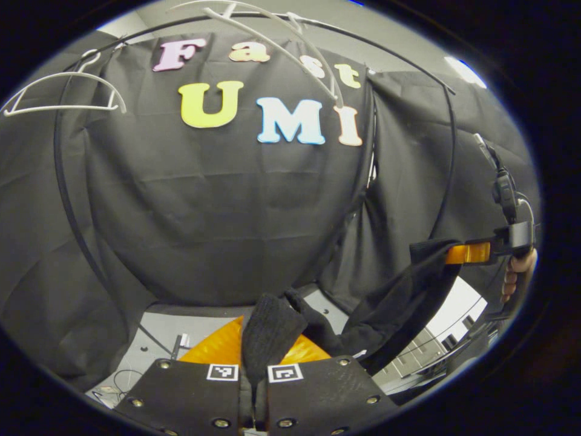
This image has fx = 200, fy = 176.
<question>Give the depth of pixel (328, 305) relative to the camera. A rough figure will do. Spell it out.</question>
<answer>one thousand one hundred thirteen millimetres</answer>
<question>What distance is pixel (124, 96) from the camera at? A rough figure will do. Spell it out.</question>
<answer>five hundred ten millimetres</answer>
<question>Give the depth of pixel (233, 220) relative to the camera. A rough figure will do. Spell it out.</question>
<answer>eight hundred twelve millimetres</answer>
